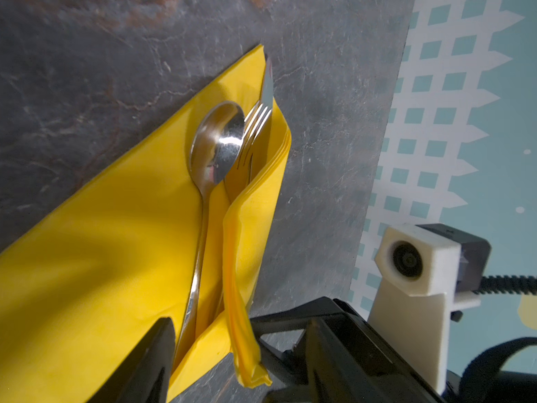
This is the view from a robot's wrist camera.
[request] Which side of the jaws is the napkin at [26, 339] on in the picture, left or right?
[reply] Left
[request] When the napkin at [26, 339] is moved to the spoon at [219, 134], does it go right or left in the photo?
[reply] Right
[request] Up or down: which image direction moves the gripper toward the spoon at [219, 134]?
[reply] Up
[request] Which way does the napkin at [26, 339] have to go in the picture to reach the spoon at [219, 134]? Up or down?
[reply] Up
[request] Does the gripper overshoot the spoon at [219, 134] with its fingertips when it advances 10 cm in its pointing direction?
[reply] Yes
